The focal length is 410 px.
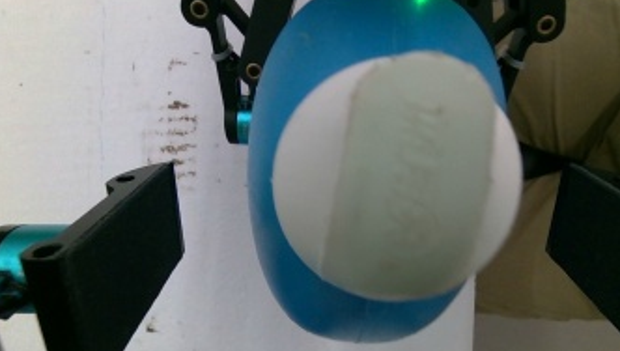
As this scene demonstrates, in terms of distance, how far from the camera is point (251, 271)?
0.33m

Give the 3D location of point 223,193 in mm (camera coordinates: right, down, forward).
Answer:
(-68, 14, 326)

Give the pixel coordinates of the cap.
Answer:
(394, 178)

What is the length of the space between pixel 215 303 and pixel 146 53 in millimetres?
207

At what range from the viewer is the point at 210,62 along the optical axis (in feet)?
1.06

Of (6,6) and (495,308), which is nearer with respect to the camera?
(6,6)

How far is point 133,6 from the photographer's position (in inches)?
12.87

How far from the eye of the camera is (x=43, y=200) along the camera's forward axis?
33.6 centimetres

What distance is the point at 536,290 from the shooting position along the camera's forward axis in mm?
426

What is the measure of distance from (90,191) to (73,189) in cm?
1.4

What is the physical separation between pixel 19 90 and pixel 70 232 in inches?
13.26

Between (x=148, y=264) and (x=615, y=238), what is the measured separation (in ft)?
0.32

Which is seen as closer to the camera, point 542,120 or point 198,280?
point 198,280

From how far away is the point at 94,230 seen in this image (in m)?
0.07

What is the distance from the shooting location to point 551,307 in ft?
1.41

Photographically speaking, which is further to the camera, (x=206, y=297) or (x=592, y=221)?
(x=206, y=297)

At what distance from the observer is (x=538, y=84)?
16.96 inches

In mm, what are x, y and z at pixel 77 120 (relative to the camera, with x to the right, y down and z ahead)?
(-186, -44, 333)
